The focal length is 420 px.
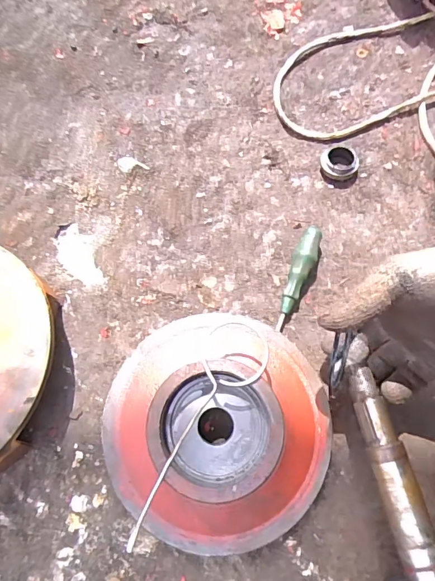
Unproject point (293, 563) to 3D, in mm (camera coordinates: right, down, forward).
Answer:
(66, 238, 364)

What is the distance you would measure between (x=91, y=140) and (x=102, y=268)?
0.170m

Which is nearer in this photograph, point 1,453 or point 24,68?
point 1,453

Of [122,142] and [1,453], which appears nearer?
[1,453]

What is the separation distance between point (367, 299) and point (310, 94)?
33.8 centimetres

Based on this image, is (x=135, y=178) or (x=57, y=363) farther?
(x=135, y=178)

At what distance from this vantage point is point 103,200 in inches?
19.07

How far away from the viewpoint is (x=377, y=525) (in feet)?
1.221

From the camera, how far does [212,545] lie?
354mm

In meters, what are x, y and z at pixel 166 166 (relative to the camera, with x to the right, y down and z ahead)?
(-0.061, -0.148, 0.499)

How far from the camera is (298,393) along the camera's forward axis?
0.385 metres

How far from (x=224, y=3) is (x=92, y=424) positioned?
0.567m

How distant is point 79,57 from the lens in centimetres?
54.7

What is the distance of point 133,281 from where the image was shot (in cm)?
44.6

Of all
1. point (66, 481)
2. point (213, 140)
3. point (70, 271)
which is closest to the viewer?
point (66, 481)

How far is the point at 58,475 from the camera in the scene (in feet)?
1.261

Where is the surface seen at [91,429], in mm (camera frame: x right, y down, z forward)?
(-121, 132, 399)

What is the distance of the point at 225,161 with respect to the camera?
0.498 meters

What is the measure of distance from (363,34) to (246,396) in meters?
0.496

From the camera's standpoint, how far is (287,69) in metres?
0.538

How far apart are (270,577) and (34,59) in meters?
0.648

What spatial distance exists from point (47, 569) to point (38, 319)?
0.711ft

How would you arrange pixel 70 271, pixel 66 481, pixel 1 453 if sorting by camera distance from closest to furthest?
pixel 1 453, pixel 66 481, pixel 70 271
